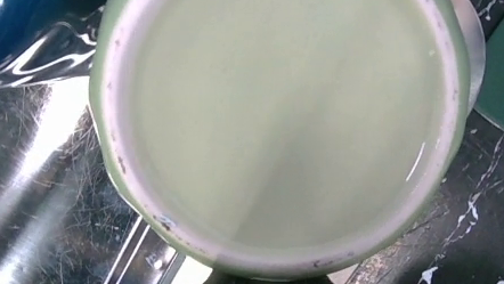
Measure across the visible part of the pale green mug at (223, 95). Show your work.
Actual span ≈ 8.0 cm
Edges: (89, 95), (469, 95)
Apparent span = 469 − 89 = 380 px
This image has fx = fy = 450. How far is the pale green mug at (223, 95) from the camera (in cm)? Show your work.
Distance = focal length × actual span ÷ apparent span = 450 × 8.0 ÷ 380 = 9.5 cm
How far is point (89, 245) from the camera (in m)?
0.193
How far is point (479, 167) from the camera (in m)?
0.186
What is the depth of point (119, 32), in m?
0.086
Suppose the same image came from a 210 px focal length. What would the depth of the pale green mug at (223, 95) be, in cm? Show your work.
Distance = focal length × actual span ÷ apparent span = 210 × 8.0 ÷ 380 = 4.4 cm
